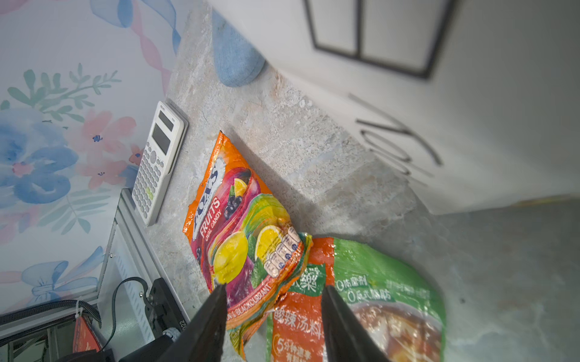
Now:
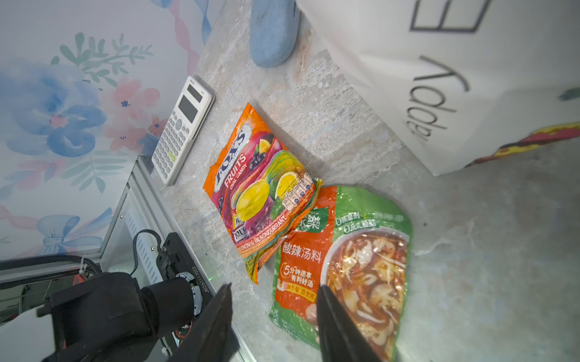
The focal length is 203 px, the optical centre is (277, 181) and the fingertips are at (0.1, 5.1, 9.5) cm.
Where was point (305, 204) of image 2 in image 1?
[293, 268]
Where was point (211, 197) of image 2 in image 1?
[190, 243]
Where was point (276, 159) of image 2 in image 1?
[253, 206]
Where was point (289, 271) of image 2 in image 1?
[283, 347]
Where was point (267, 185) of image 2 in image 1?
[246, 240]
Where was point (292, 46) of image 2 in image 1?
[263, 59]
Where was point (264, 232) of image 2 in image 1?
[246, 302]
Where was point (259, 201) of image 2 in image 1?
[238, 261]
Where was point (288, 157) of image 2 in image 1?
[267, 204]
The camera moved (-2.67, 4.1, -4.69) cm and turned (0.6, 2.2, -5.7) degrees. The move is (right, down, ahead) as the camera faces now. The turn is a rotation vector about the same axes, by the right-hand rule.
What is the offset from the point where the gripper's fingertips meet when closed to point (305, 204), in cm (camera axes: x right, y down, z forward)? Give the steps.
Match in image 1: (293, 268)
Lens distortion: small
Without the rotation = (293, 268) rotated by (-0.6, -2.2, 5.7) degrees = (276, 271)
Shift in y = 271 - 204 = 67 px
Pixels from centre = 271 - 181 = 90 px
Depth = (focal length * move down - pixels from centre * move ahead) / shift = (203 * 4.1 - 90 * (-4.69)) / 67 = (832.3 - (-422.1)) / 67 = 1254.4 / 67 = 18.7 cm
Right of the camera = (x - centre x) * depth / focal length = (305 - 277) * 18.7 / 203 = 2.6 cm
Down from the camera = (y - centre y) * depth / focal length = (204 - 181) * 18.7 / 203 = 2.1 cm
Offset = (right, down, depth) - fingertips = (2.6, 2.1, 18.7) - (0.1, 5.1, 9.5) = (2.5, -3.0, 9.2) cm
Between the fingers? no
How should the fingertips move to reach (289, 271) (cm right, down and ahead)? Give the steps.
Match in image 1: (283, 347)
Lens distortion: small
Without the rotation = (283, 347) rotated by (-0.6, -2.2, 5.7) degrees = (258, 350)
Shift in y = 350 - 271 = 79 px
Pixels from centre = 350 - 181 = 169 px
Depth = (focal length * move down - pixels from centre * move ahead) / shift = (203 * 4.1 - 169 * (-4.69)) / 79 = (832.3 - (-792.61)) / 79 = 1624.91 / 79 = 20.6 cm
Right of the camera ≈ 1.2 cm
Down from the camera ≈ 8.5 cm
Offset = (right, down, depth) - fingertips = (1.2, 8.5, 20.6) - (0.1, 5.1, 9.5) = (1.1, 3.4, 11.1) cm
Between the fingers? no
